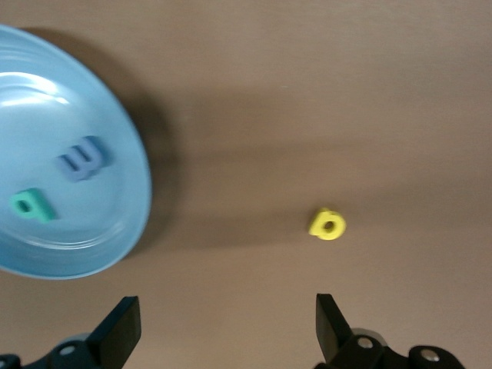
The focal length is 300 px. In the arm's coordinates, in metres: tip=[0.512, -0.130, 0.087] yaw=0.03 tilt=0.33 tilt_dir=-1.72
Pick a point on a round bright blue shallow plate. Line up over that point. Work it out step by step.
Round bright blue shallow plate: at (55, 104)
Spot straight below the gripper: (242, 215)
Offset right in the image ≈ -0.136 m
Offset up in the image ≈ 0.094 m
Image right, in the arm's axes = (cos(yaw), sin(yaw)) = (cos(0.03), sin(0.03)) = (1.000, 0.030)
Image up, in the arm's axes = (-sin(yaw), cos(yaw)) = (-0.030, 1.000)
Move = offset right · image right + offset up · image up = -0.136 · (1.000, 0.030) + 0.094 · (-0.030, 1.000) = (-0.139, 0.090) m
Target = tip + move = (0.512, -0.130) + (-0.139, 0.090) = (0.373, -0.040) m
Distance to move = √((-0.139)² + 0.090²) = 0.166 m
Lined up to begin with (within 0.02 m)? 0.166 ≥ 0.02, so no
